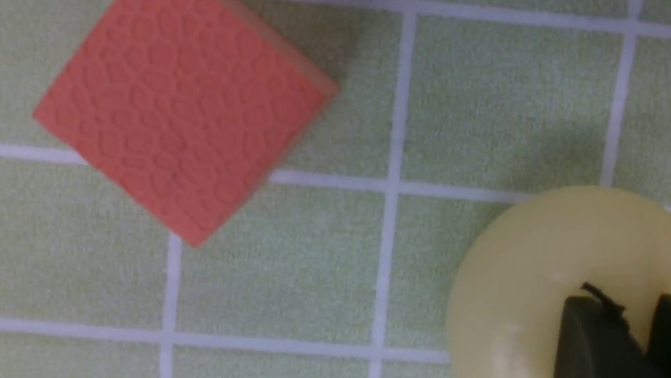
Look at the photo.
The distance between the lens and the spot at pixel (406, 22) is 13.4 cm.
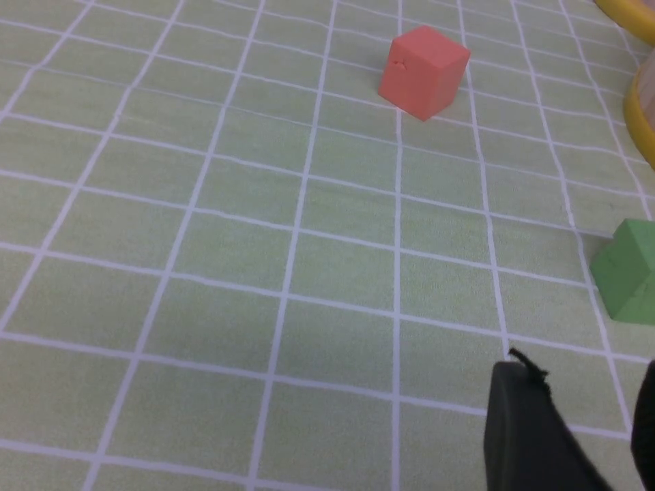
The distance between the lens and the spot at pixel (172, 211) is 27.3 cm.
